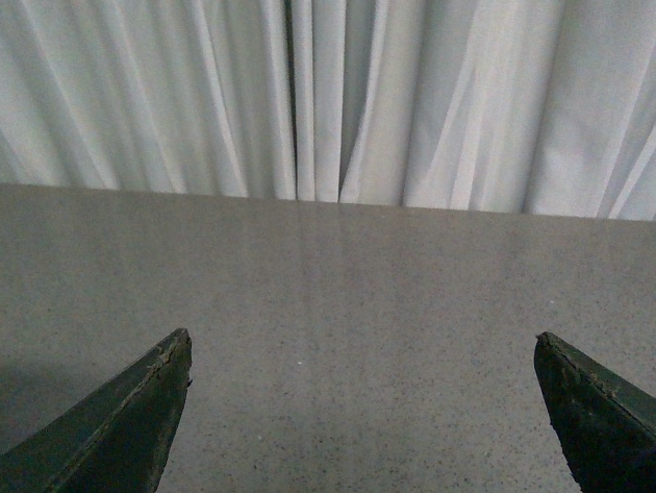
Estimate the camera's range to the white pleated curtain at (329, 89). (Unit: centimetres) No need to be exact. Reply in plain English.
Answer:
It's 56 cm away.
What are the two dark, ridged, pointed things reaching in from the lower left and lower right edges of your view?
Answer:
They are the fingers of your gripper.
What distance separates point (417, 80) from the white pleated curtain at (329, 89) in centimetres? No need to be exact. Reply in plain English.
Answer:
Looks like 12 cm.
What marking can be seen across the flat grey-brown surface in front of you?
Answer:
Small speckles
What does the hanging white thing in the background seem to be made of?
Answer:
Fabric
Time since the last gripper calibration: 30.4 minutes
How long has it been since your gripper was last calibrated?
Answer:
It has been 30.4 minutes since the last gripper calibration.
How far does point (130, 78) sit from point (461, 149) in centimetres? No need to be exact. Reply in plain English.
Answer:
Straight line: 50 cm.
